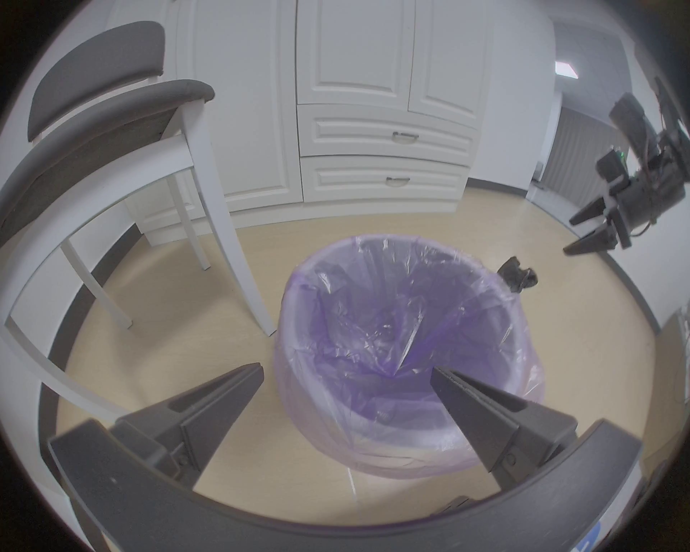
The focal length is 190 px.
Query: Give an estimate of the distance between pixel (326, 127) and pixel (195, 237). I need it in mm. Roughly is fine. Tell me briefly.
Result: Around 559 mm.
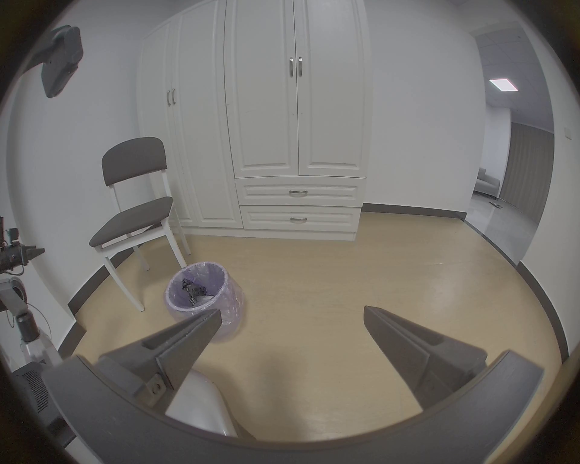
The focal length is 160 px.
Query: Give an estimate of the distance between pixel (302, 262) and pixel (251, 291). I need it in mm. Roughly is fine. Tell me briefly.
Result: Around 338 mm.
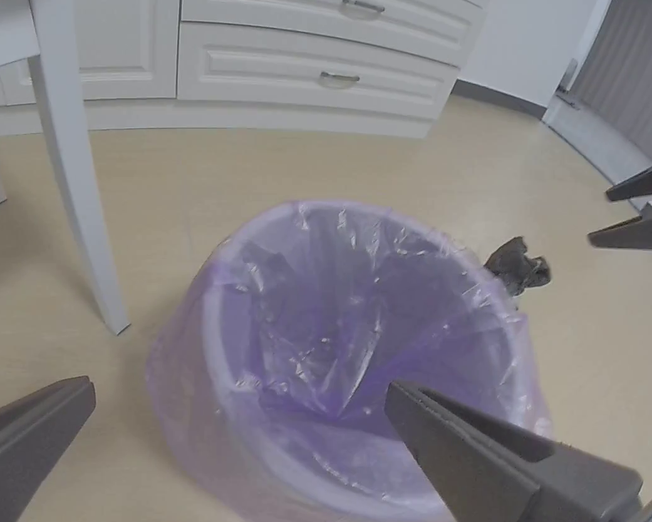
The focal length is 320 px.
Query: Give an estimate of the distance between pixel (481, 78) and pixel (278, 500). I need it in mm. Roughly is fine. Tell me briefly.
Result: Around 2063 mm.
